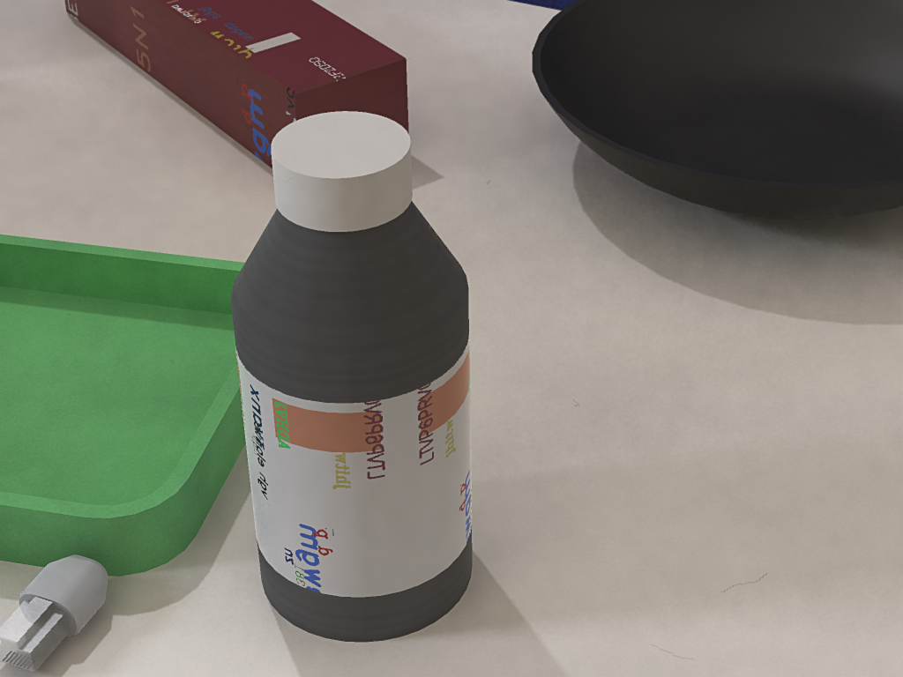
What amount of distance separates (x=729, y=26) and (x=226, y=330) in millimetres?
251

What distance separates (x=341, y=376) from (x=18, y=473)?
5.41 inches

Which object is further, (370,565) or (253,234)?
(253,234)

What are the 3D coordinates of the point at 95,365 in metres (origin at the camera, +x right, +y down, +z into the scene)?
(-0.105, 0.008, 0.506)

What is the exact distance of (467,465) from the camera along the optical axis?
410 millimetres

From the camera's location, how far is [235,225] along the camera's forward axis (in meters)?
0.576

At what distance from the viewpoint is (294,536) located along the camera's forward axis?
1.315 ft

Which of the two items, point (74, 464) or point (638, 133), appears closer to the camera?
point (74, 464)

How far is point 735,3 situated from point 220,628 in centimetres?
35.3

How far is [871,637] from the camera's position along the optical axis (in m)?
0.413

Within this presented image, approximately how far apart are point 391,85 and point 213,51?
0.068 m

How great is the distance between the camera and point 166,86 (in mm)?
659

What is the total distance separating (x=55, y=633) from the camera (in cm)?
40.9

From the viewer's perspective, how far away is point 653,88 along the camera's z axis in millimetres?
636

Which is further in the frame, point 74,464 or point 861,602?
point 74,464

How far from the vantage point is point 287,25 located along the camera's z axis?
61.5 cm

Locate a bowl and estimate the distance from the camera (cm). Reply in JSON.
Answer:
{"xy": [737, 99], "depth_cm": 63.6}

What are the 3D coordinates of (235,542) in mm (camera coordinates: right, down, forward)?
(-56, 53, 445)
